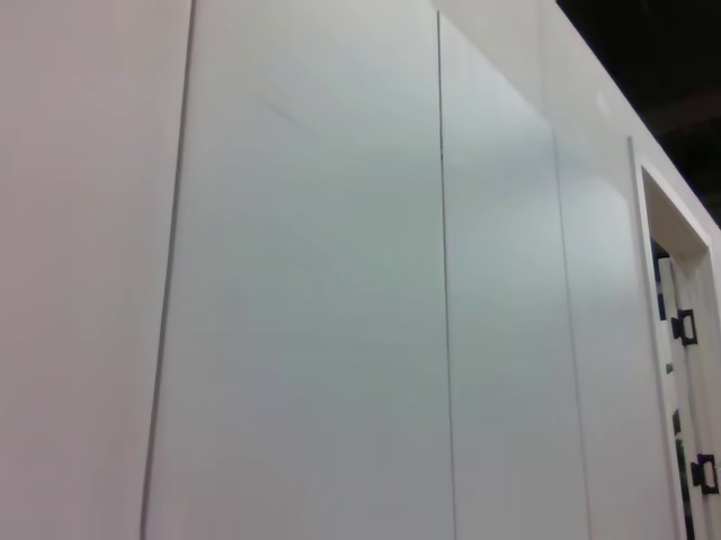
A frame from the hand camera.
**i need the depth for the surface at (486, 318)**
88.6 cm.

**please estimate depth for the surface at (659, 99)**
About 376.2 cm.

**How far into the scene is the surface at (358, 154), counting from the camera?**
Maybe 71.6 cm.

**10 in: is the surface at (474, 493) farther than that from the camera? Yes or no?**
yes

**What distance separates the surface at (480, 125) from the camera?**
It's 99.5 cm away.

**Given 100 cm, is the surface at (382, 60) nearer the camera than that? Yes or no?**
yes

